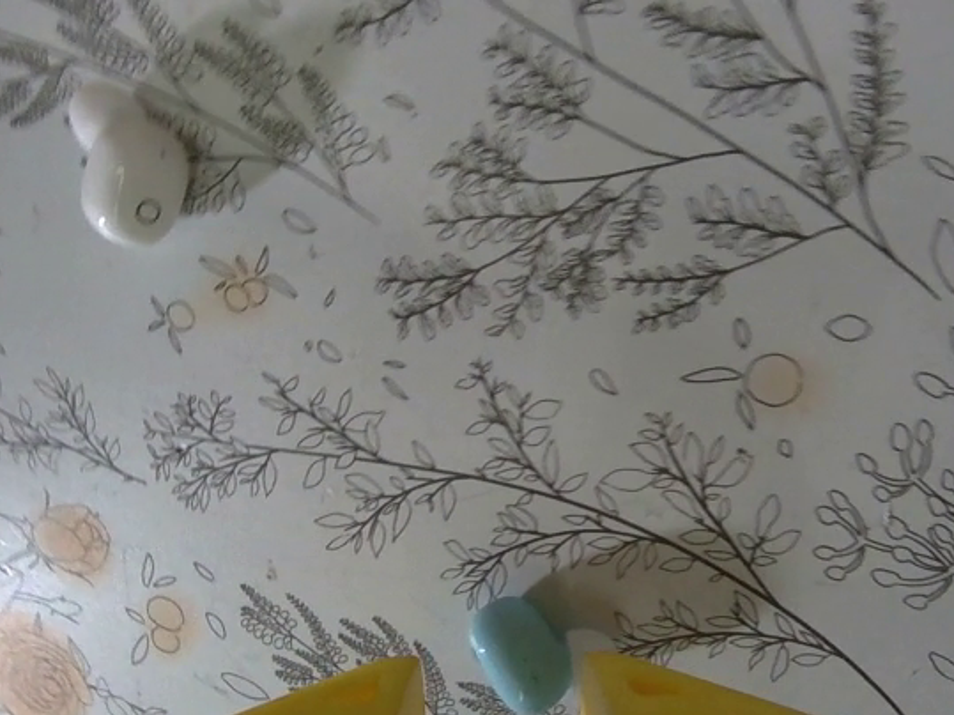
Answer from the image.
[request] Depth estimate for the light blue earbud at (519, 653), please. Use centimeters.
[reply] 12.1 centimetres.
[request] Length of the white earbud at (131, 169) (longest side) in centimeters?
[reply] 2.9 centimetres.
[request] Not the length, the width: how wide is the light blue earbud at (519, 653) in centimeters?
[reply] 1.5 centimetres.
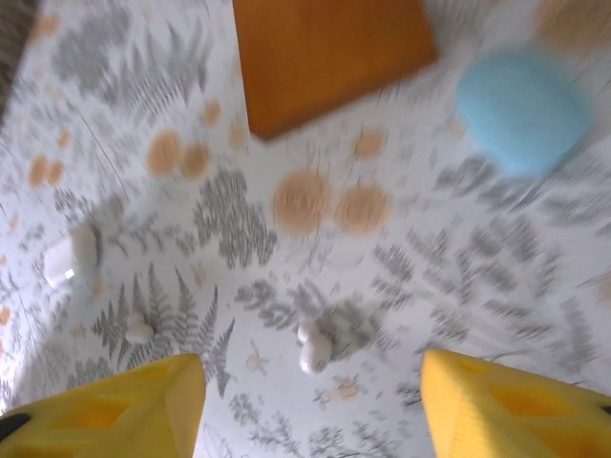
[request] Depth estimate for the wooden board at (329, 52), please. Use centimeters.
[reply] 22.2 centimetres.
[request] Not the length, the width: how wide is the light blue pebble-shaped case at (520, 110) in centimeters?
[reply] 5.9 centimetres.
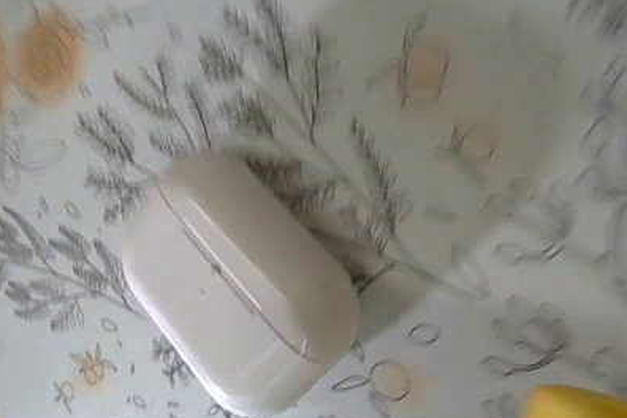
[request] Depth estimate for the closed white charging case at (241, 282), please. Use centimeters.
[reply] 13.1 centimetres.
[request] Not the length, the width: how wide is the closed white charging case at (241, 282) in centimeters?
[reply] 4.1 centimetres.
